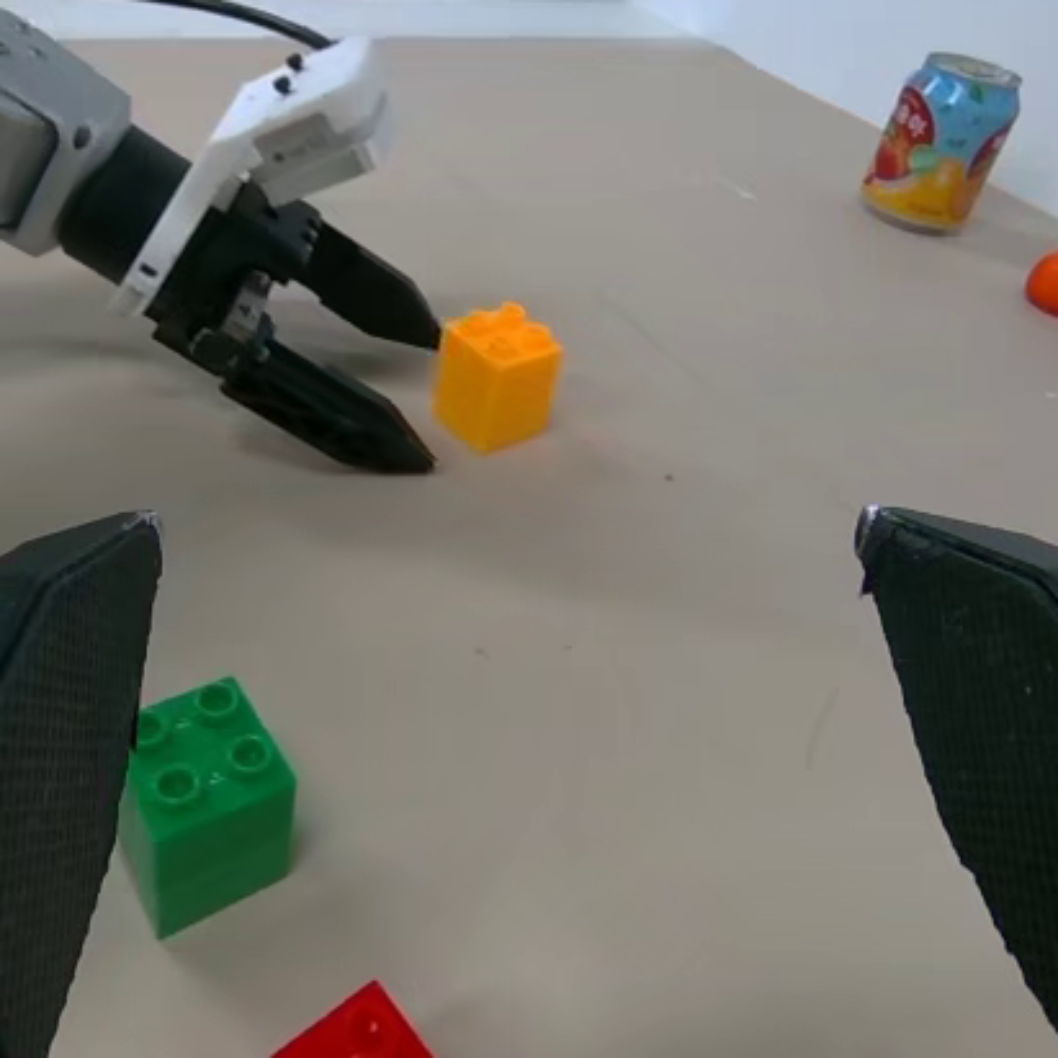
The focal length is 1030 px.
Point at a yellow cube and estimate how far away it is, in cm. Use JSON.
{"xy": [498, 356], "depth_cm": 32.3}
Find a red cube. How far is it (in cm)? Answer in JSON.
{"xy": [361, 1020], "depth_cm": 16.5}
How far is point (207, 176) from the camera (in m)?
0.299
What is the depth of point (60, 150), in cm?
29.4
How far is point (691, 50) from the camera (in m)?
0.818
